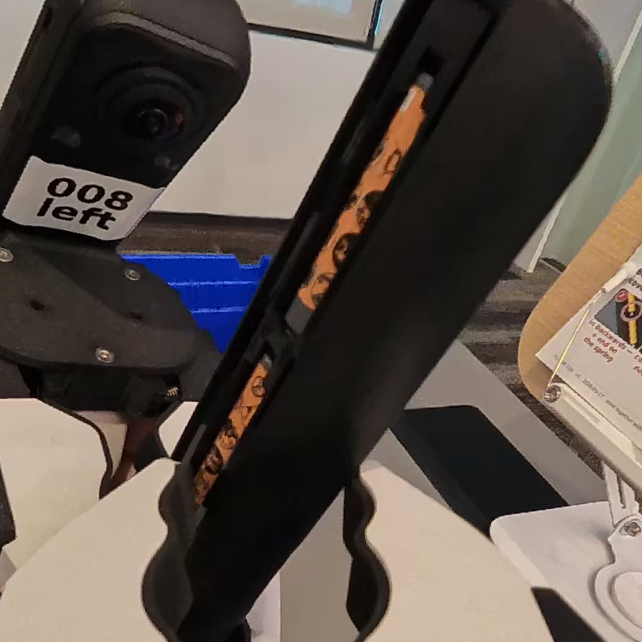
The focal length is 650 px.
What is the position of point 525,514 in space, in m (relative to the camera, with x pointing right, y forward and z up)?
(0.174, 0.547, -0.168)

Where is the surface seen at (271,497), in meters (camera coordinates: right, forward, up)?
(-0.010, 0.123, -0.035)

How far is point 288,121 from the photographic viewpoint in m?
3.164

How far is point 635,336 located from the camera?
43.9 cm

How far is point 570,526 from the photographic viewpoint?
0.544 m

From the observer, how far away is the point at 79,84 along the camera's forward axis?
164 millimetres

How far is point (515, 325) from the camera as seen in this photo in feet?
9.654

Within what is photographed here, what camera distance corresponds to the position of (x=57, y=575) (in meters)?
0.087

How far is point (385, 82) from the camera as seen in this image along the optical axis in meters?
0.109

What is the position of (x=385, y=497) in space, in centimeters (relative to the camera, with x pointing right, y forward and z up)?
(1.1, 11.2, -3.1)

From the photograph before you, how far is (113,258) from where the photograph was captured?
22.2 centimetres

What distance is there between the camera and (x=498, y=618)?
8.2 cm
